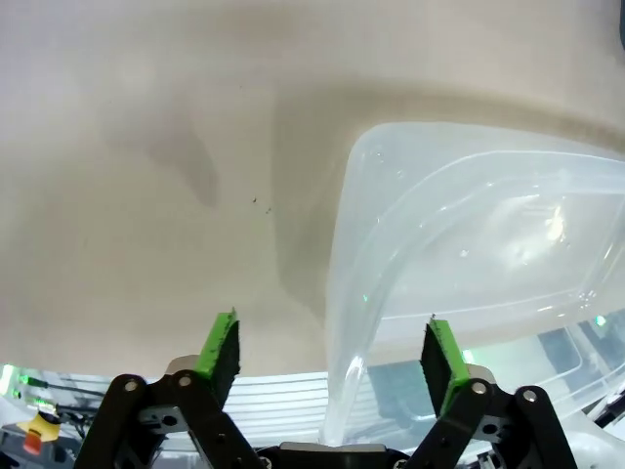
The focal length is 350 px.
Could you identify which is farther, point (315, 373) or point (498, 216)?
point (315, 373)

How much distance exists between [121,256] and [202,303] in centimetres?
5.9

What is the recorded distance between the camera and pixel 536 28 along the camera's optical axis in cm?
14.0

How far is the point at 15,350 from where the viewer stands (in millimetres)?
215

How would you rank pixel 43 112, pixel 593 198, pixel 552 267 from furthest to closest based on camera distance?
pixel 552 267 → pixel 593 198 → pixel 43 112

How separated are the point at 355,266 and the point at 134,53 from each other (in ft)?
0.548

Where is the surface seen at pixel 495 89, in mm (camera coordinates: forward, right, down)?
(159, 97, -80)

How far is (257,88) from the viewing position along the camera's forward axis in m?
0.145

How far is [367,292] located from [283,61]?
5.90 inches

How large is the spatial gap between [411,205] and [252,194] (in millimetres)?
88

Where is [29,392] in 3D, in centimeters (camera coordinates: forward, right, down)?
(38.3, -43.7, 23.6)

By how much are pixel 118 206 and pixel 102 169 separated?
2.2 cm

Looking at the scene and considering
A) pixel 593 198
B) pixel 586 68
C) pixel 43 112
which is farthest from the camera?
pixel 593 198

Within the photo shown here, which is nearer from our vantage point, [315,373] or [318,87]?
[318,87]

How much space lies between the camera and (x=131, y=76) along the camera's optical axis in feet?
0.429

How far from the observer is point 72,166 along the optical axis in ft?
0.486

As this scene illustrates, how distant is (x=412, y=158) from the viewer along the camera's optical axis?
0.580 ft

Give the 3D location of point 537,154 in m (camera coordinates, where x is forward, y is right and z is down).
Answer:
(0.187, 0.141, -0.053)

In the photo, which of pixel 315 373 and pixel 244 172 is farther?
pixel 315 373

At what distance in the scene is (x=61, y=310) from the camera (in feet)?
0.652

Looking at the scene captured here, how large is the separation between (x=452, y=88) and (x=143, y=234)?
17.9 cm

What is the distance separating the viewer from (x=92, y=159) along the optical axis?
0.149 meters

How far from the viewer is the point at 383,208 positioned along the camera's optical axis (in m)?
0.192
